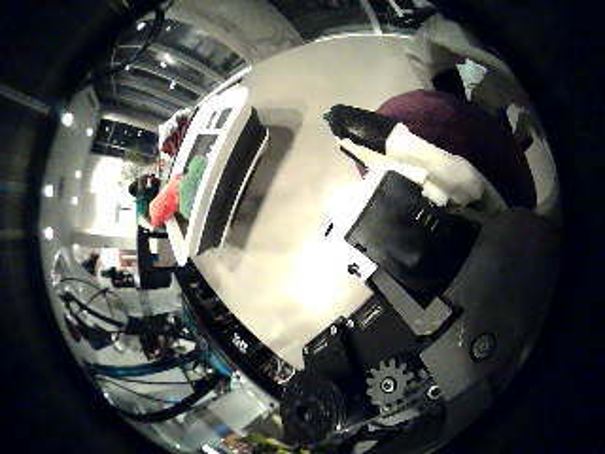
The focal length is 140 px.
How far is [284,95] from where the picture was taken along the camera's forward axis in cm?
30.2

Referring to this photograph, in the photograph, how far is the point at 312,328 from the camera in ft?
0.704

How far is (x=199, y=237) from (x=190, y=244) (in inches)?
1.20

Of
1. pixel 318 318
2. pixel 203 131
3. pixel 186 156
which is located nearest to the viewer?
pixel 318 318

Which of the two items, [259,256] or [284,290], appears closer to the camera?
[284,290]

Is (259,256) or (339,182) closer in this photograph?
(339,182)

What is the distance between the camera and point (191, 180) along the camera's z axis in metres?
0.201

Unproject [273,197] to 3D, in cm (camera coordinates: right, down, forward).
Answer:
(-5.3, -5.3, 28.2)

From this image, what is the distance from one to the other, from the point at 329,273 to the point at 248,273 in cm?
18.6

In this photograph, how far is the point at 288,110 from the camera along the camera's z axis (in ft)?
0.943

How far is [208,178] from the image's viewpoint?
0.196 m

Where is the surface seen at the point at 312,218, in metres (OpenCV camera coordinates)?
(0.022, -0.009, 0.235)

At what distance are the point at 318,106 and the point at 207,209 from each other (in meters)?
0.306

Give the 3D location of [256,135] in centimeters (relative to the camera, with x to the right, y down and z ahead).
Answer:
(-8.6, -17.6, 24.7)

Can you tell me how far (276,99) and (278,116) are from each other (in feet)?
0.267

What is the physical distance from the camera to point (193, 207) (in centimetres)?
20.3

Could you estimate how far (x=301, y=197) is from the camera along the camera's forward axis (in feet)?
0.818

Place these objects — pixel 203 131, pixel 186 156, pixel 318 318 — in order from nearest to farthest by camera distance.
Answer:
pixel 318 318, pixel 203 131, pixel 186 156

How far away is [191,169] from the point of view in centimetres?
20.9

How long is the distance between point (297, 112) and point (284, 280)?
361mm

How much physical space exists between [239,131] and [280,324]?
36.4cm

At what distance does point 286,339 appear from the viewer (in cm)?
23.7

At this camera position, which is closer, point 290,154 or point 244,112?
point 244,112
